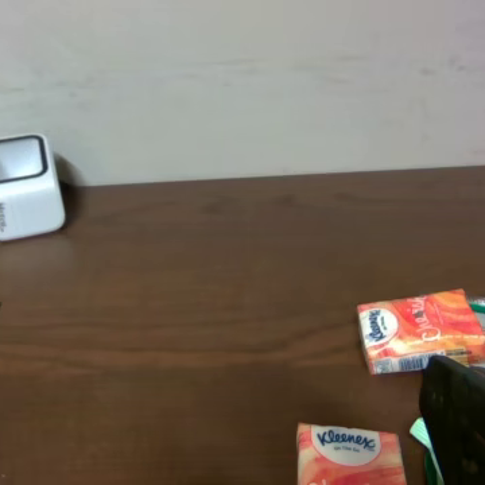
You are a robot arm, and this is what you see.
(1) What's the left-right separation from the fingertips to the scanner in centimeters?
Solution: left: 19.3
